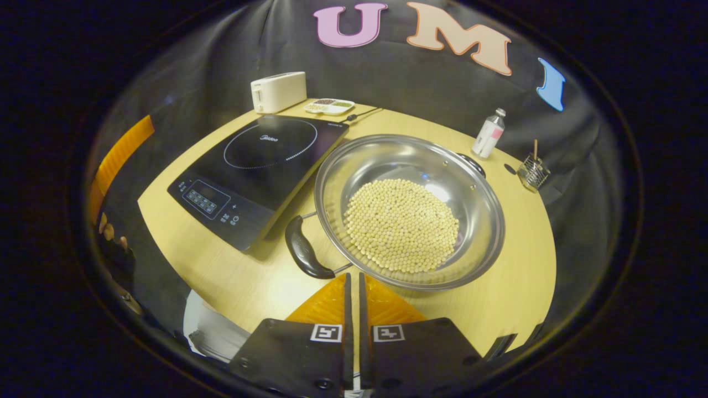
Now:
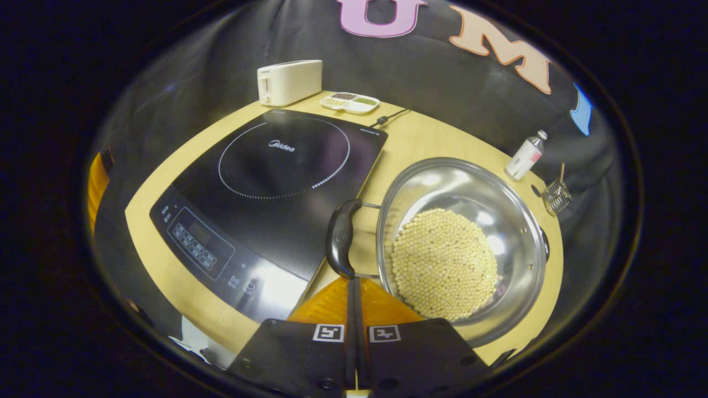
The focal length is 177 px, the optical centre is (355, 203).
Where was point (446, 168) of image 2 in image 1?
[389, 142]
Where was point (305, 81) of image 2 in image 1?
[292, 91]
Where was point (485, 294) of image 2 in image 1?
[444, 247]
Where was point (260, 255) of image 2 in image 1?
[248, 198]
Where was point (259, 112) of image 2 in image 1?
[254, 118]
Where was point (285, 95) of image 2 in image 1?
[275, 104]
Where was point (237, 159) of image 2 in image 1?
[237, 148]
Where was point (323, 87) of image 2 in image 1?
[308, 95]
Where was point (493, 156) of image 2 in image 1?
[460, 141]
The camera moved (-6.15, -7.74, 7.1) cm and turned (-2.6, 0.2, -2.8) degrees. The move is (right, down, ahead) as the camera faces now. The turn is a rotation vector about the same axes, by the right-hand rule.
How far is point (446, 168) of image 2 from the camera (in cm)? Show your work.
In image 1: (389, 142)
Lens distortion: too large to triangulate
Depth ≈ 22.0 cm
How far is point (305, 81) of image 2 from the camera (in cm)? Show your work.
In image 1: (292, 91)
Lens distortion: too large to triangulate
Depth ≈ 40.7 cm
